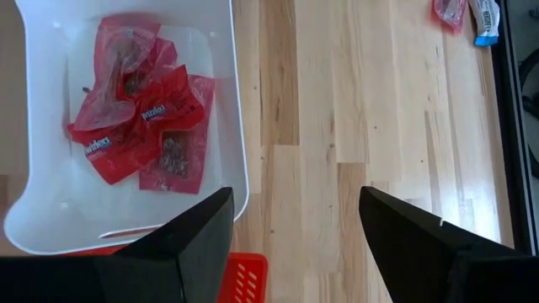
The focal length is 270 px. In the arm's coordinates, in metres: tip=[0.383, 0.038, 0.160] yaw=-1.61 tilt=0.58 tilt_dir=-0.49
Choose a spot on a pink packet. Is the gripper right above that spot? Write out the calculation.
Pink packet: at (171, 175)
Going straight down, the gripper lands at: (238, 196)
Gap right in the image ~ -0.063 m
Gap up in the image ~ 0.018 m
Image right, in the arm's axes = (cos(yaw), sin(yaw)) = (cos(-1.61), sin(-1.61)) = (-0.039, -0.999)
Image up, in the arm's axes = (-sin(yaw), cos(yaw)) = (0.999, -0.039)
Move = gap right * image right + gap up * image up = -0.063 * (-0.039, -0.999) + 0.018 * (0.999, -0.039) = (0.020, 0.062) m
Goal = tip + move = (0.383, 0.038) + (0.020, 0.062) = (0.403, 0.100) m
Distance to move = sqrt(0.020**2 + 0.062**2) = 0.065 m
Lined up (within 0.02 m)? 0.065 >= 0.02, so no
